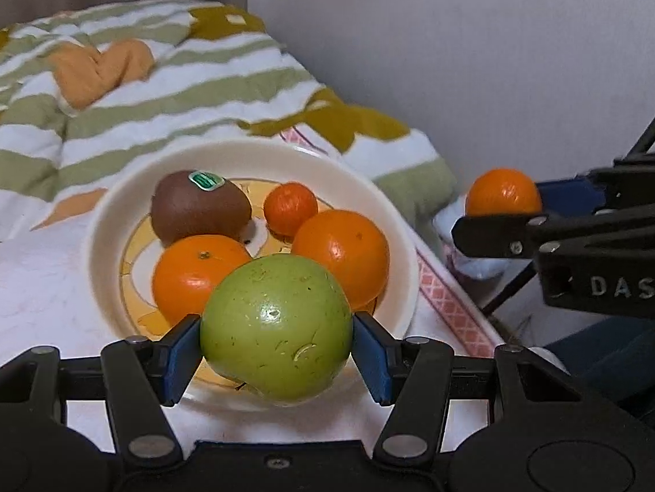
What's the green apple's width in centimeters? 4.8
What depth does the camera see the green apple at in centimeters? 12.4
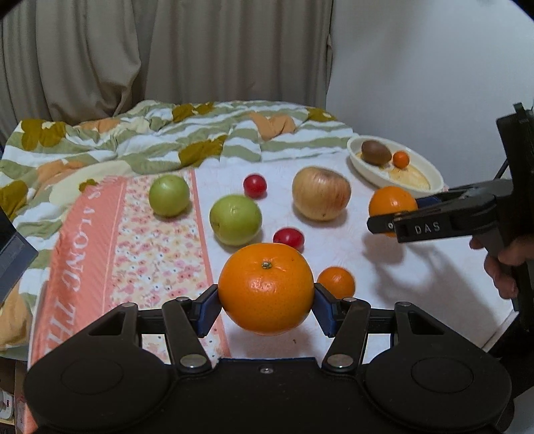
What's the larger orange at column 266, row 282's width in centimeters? 5.2
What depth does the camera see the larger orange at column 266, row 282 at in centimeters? 12.4
